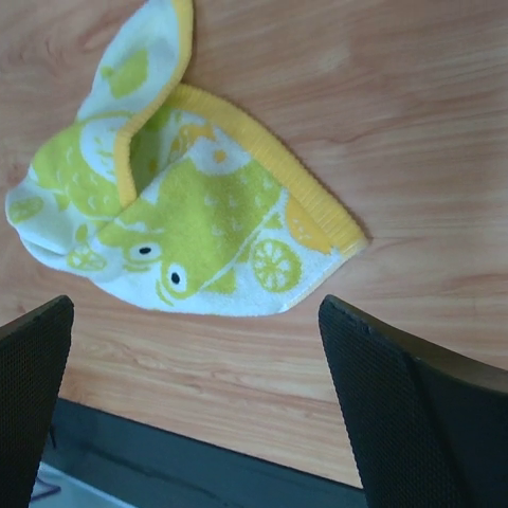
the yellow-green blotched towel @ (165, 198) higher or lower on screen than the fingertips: Higher.
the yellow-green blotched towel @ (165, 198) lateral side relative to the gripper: Left.
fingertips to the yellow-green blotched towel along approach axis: 12 cm.
